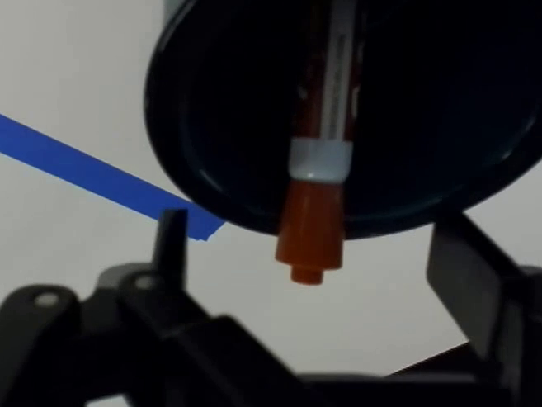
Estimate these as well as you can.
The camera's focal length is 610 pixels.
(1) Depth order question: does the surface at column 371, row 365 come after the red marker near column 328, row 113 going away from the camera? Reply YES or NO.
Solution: YES
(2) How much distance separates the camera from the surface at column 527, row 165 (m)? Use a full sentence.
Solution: The surface at column 527, row 165 lies at roughly 0.166 m from the camera.
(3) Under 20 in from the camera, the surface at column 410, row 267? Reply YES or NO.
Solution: YES
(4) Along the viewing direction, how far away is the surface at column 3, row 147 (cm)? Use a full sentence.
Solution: Measured from the camera, the surface at column 3, row 147 is 27.4 cm away.
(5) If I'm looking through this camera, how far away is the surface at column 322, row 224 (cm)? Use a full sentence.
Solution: From the viewpoint of this photo, the surface at column 322, row 224 is 16.7 cm away.
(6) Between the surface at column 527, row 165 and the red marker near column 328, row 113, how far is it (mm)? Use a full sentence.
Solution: The distance separating the red marker near column 328, row 113 and the surface at column 527, row 165 is roughly 53 mm.
